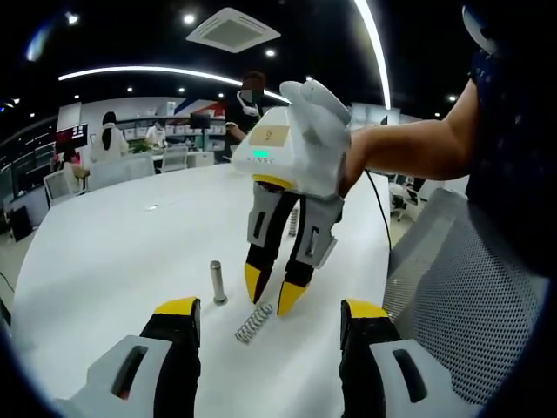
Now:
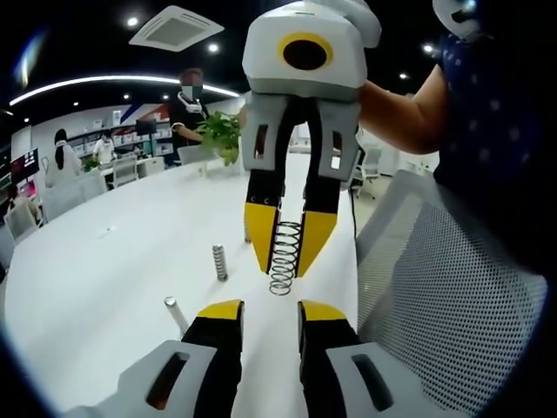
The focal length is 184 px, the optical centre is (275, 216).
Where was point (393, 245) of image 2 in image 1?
[423, 258]
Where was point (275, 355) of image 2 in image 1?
[298, 334]
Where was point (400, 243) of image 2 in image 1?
[429, 257]
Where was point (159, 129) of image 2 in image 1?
[213, 125]
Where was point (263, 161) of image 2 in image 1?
moved
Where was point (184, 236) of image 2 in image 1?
[232, 222]
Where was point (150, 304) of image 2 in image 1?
[190, 272]
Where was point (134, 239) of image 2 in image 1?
[182, 217]
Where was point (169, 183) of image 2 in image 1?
[220, 176]
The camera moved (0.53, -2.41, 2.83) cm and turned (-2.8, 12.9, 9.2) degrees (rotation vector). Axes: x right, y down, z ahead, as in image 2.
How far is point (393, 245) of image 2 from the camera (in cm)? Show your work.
In image 1: (423, 258)
Lens distortion: too large to triangulate
Depth by eye ≈ 24.8 cm
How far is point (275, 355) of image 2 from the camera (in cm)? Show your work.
In image 1: (298, 334)
Lens distortion: too large to triangulate
Depth by eye ≈ 14.4 cm
